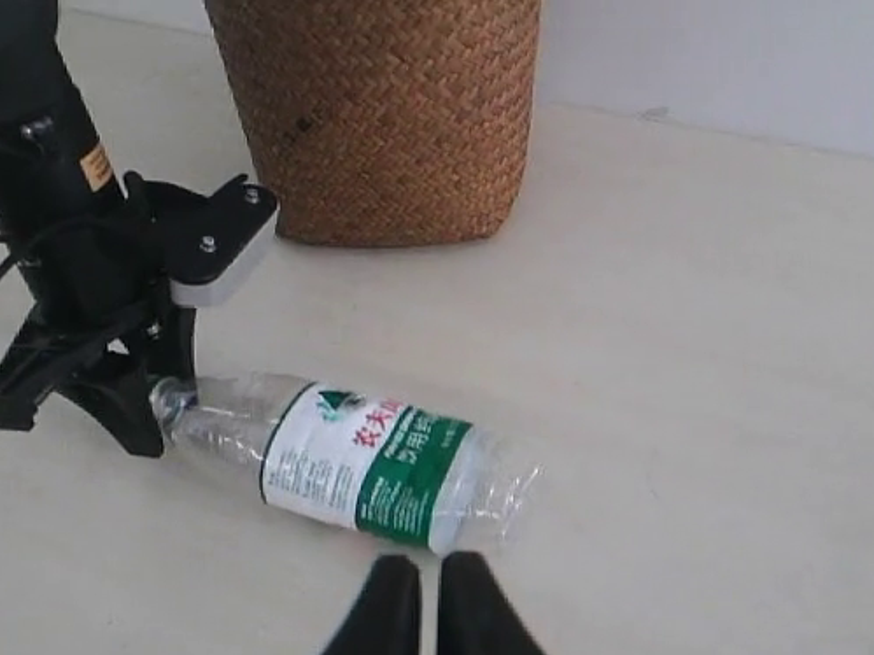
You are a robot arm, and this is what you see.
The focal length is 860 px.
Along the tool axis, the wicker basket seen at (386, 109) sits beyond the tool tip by 43.2cm.
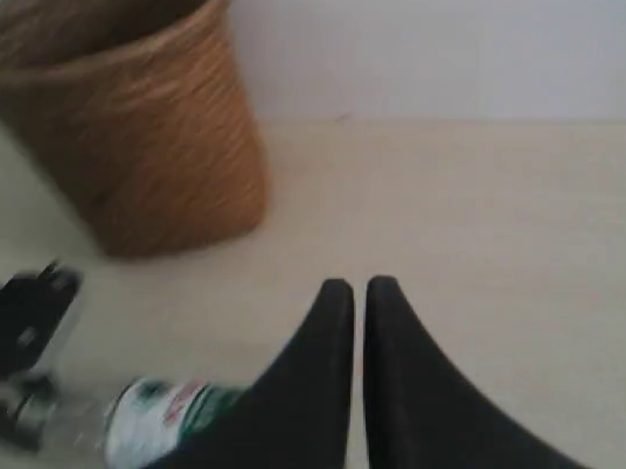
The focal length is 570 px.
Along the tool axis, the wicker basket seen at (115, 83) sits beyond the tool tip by 30.5cm.
